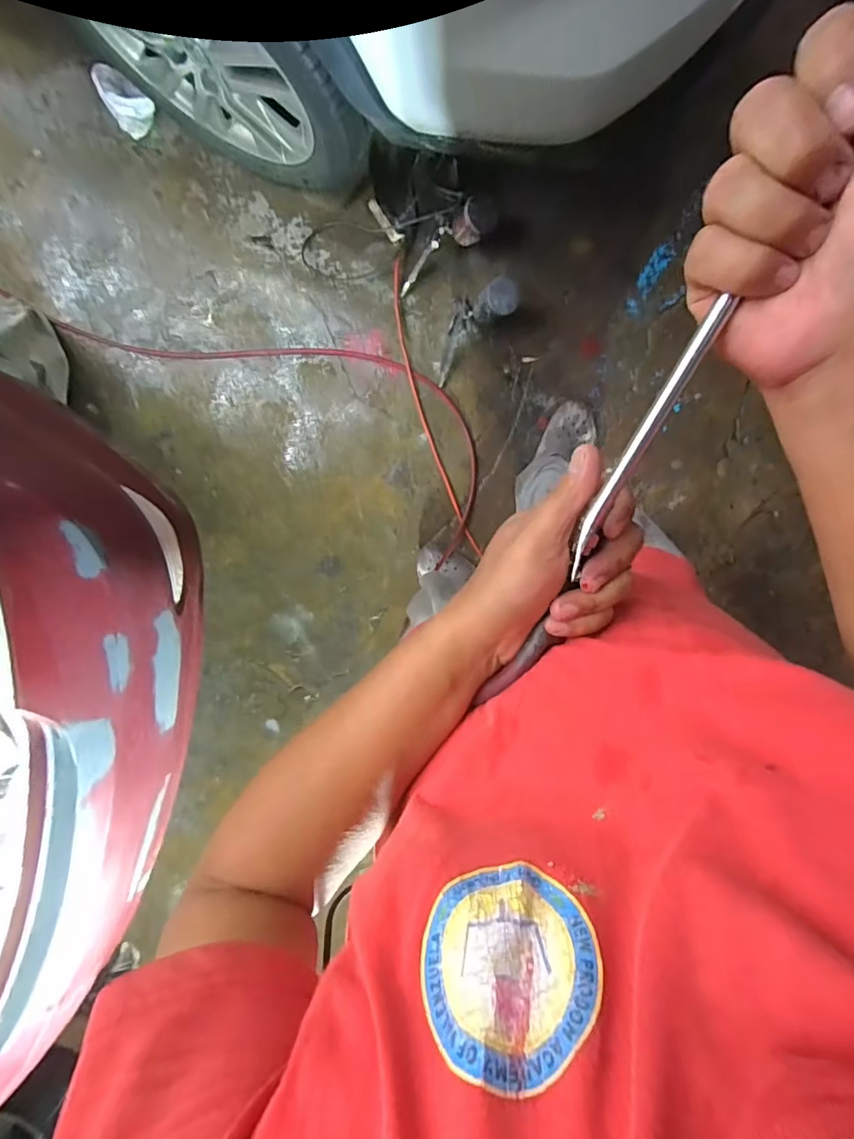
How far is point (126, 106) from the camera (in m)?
1.220
